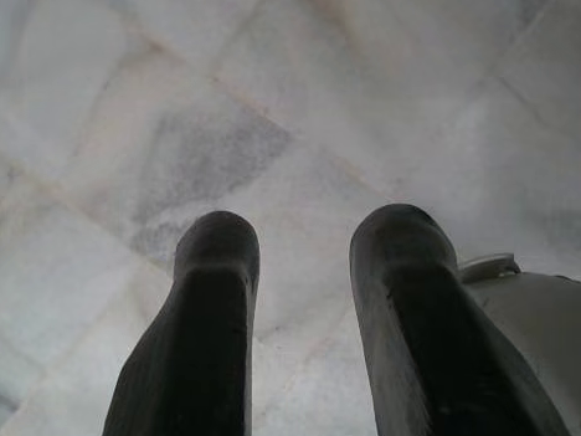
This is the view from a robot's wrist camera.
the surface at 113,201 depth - 26.5 inches
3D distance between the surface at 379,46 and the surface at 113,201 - 15.3 inches
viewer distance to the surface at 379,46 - 23.9 inches
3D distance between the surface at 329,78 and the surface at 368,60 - 2.0 inches
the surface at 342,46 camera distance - 24.2 inches
